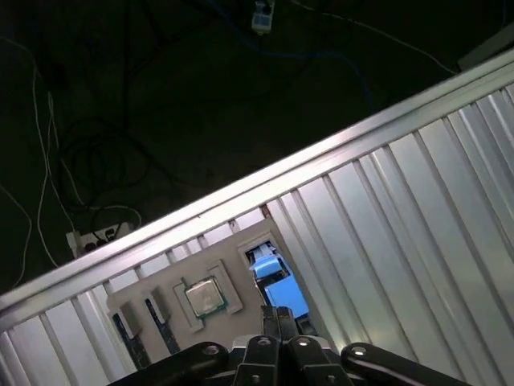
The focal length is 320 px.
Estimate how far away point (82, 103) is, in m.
1.20
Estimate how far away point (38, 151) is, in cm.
120.3
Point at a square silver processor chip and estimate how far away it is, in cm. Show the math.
Location: (206, 299)
Edges: (197, 283), (212, 311)
Size in pixels = √((212 − 197)² + (311 − 283)²) = 32 px
Real size ≈ 3.5 cm
Depth = focal length × real size ÷ size in pixels = 320 × 3.5 ÷ 32 = 35.0 cm
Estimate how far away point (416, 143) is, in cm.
37.3
